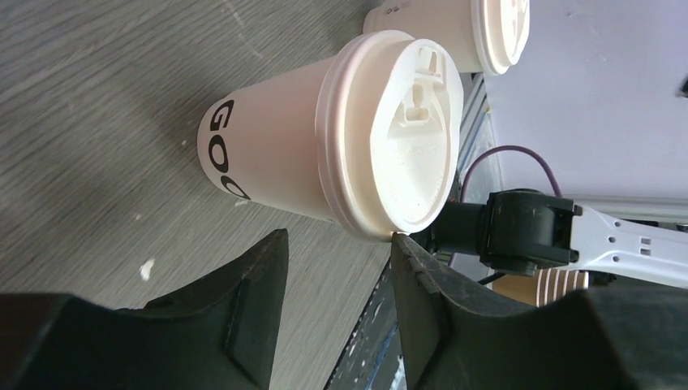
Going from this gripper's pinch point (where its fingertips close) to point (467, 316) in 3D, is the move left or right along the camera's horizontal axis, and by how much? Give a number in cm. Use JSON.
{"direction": "right", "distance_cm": 2.3}

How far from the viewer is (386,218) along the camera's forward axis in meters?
0.132

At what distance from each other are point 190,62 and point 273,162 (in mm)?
90

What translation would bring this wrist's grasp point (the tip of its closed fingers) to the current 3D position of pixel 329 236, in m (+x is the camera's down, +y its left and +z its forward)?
(0.014, 0.009, 0.143)

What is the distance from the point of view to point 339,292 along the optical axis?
0.308m

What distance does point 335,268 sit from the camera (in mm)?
302

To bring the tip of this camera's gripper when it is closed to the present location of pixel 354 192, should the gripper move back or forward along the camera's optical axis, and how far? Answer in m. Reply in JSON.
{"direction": "back", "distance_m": 0.023}

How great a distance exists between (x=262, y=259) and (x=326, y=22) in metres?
0.231

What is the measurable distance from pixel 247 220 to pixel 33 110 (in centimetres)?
11.7

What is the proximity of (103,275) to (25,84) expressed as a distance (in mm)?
85

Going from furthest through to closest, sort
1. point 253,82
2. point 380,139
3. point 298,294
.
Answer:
point 298,294, point 253,82, point 380,139

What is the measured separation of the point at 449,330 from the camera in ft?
0.219

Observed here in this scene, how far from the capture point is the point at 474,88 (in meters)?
0.578

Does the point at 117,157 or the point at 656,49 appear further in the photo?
the point at 656,49

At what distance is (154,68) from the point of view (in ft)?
0.570

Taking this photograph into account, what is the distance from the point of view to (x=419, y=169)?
152 millimetres

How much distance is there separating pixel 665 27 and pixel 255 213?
1.864 ft

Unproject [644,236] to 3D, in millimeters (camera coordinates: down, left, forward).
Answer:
(37, -283, 326)

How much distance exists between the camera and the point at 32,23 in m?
0.136

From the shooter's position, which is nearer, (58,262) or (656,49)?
(58,262)

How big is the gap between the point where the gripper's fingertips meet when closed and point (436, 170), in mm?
56

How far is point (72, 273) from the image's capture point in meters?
0.151

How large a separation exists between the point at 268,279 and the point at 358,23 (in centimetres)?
27.1

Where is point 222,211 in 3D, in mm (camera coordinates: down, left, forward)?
(9, 72, 210)

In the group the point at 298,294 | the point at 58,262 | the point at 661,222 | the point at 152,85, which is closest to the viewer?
the point at 58,262

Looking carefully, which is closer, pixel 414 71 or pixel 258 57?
pixel 414 71

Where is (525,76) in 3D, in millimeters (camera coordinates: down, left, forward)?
(-200, -301, 577)
